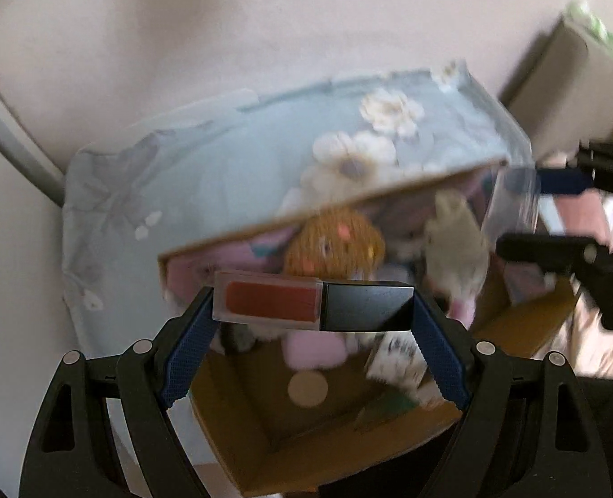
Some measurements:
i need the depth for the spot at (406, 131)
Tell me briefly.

37.1cm or so.

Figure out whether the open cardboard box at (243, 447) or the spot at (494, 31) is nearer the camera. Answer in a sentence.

It looks like the open cardboard box at (243, 447) is nearer.

